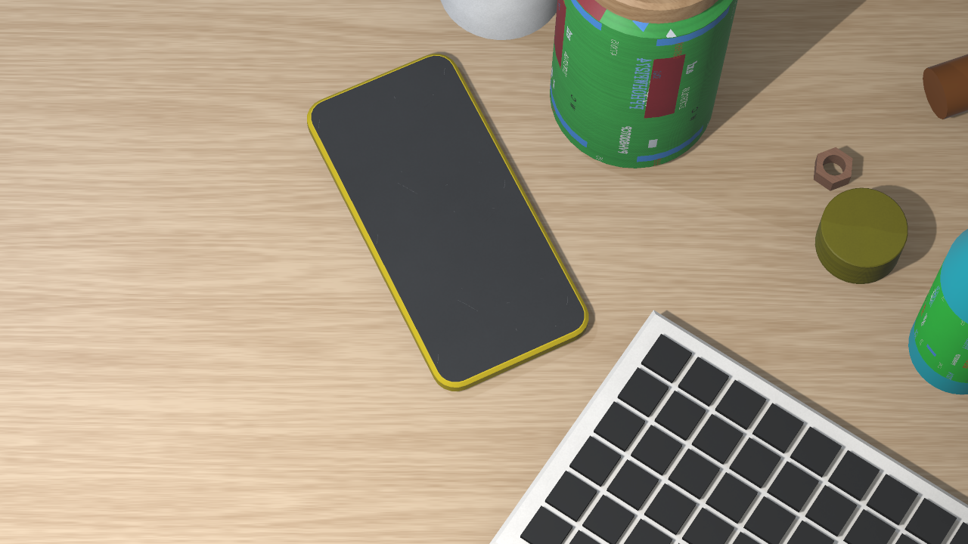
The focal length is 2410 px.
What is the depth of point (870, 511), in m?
1.03
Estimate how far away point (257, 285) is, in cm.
108.0
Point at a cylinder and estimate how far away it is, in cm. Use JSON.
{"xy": [860, 236], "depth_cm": 107.1}
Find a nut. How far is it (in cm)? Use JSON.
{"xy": [835, 159], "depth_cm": 110.3}
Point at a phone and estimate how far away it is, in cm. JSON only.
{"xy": [447, 222], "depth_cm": 108.4}
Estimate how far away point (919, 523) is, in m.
1.02
